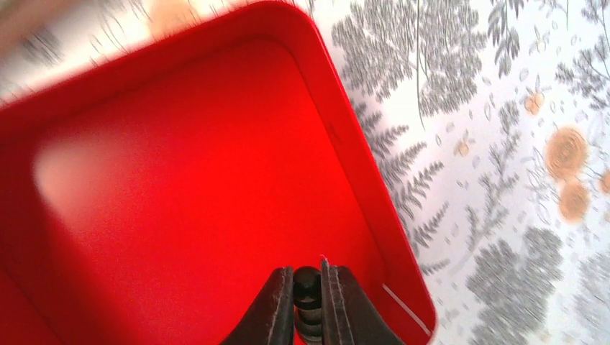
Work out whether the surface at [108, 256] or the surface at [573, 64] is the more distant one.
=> surface at [573, 64]
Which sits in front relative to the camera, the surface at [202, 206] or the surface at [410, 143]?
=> surface at [202, 206]
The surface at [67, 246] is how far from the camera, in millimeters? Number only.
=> 162
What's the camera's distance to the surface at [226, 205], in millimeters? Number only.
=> 179
